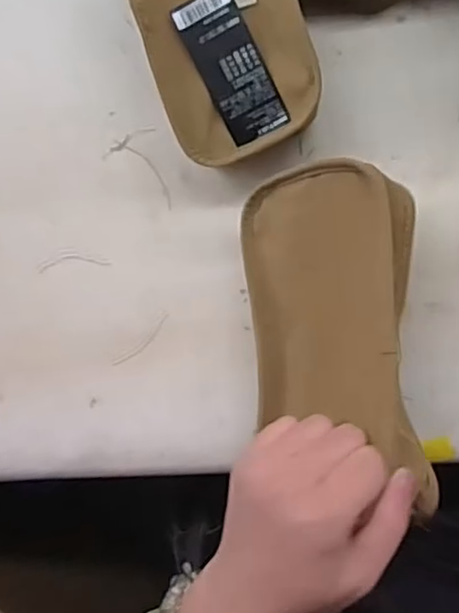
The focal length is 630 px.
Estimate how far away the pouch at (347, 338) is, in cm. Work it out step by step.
Edges: (388, 176), (416, 516)
Physical span ≈ 17.8 cm
Span in pixels = √((416 - 388)² + (516 - 176)²) = 341 px
Depth = focal length × physical span / span in pixels = 630 × 17.8 / 341 = 32.9 cm
